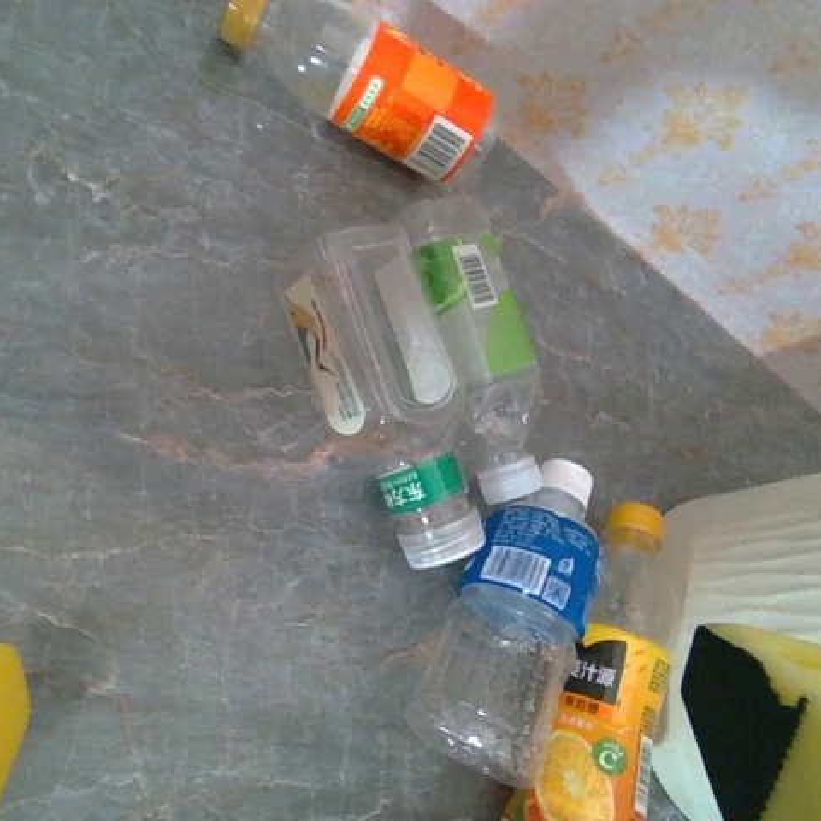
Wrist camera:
If someone at the camera is told to take the rightmost of the two, which do they pick, the orange juice bottle near column 597, row 770 or the green label near column 411, row 488?
Options: the green label | the orange juice bottle
Answer: the orange juice bottle
Laying a cloth over one half of the frame, left or right, which half leaves the orange juice bottle near column 597, row 770 uncovered?
Options: left | right
Answer: left
